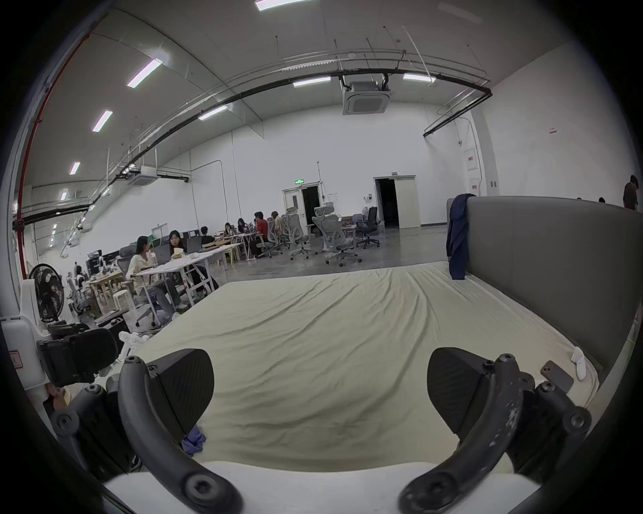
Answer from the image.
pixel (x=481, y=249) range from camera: 880 mm
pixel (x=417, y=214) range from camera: 6811 mm
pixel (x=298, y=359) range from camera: 620 mm
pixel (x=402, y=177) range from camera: 6546 mm
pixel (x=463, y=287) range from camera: 884 mm
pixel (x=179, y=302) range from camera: 2167 mm
